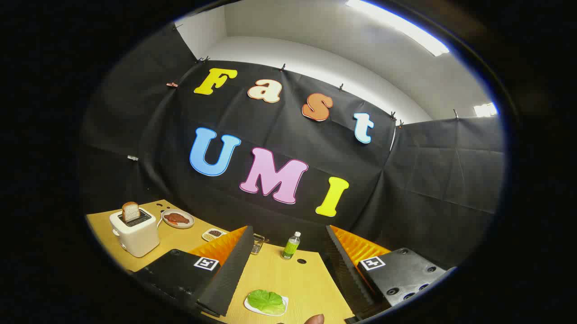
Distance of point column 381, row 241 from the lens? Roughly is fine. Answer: ~74cm.
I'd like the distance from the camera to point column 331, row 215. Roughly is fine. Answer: ~89cm.
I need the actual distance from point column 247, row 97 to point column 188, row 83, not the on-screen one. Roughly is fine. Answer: ~61cm.
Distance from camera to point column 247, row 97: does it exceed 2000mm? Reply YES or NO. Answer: NO.
